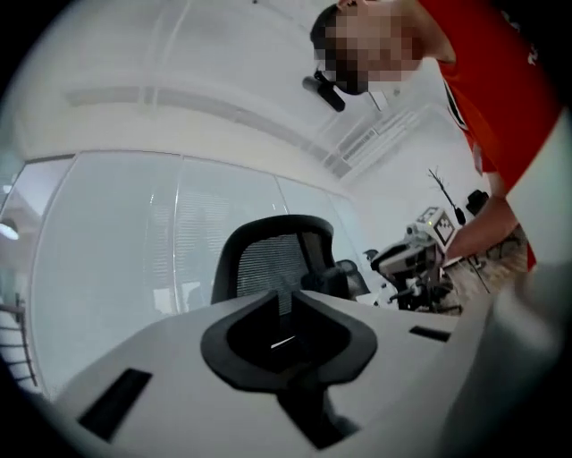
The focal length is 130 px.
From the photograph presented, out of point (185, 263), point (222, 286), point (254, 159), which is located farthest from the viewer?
point (254, 159)

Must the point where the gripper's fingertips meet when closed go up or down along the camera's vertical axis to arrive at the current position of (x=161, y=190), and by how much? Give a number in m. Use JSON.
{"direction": "up", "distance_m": 0.332}

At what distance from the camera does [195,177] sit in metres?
1.027

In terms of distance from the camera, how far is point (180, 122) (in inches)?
45.93

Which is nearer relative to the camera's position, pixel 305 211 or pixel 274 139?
pixel 305 211

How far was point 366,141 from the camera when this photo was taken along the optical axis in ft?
8.116

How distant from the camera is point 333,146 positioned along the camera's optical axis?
8.929 ft

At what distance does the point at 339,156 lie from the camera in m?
2.924

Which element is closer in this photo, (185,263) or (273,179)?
(185,263)

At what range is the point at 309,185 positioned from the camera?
2.110m

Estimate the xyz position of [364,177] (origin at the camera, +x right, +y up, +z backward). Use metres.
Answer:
(1.909, 1.216, -2.897)

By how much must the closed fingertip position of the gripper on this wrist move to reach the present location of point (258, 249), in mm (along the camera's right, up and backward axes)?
(-53, 17, -117)

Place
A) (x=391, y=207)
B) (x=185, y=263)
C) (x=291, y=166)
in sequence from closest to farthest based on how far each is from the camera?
(x=185, y=263) → (x=291, y=166) → (x=391, y=207)

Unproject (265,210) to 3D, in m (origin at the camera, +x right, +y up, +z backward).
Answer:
(-0.194, 0.171, -1.336)

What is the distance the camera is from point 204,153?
3.923ft

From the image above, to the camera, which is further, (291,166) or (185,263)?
(291,166)

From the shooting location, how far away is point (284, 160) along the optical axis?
205.0 cm

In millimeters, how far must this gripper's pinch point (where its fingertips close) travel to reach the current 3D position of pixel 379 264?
245

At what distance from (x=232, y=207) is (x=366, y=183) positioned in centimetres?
307.8

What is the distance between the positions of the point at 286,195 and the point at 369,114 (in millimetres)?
2634

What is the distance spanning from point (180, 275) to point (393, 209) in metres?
3.482

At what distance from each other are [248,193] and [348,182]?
9.033 ft

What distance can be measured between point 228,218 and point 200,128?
1.361 metres

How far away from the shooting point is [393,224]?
241.1 centimetres

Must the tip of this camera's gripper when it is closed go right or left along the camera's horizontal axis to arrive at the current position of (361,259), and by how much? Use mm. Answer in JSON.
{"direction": "right", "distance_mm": 1230}

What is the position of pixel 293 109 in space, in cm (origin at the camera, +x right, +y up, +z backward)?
(14.2, 201.7, -187.3)

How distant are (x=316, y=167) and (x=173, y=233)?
107.62 inches
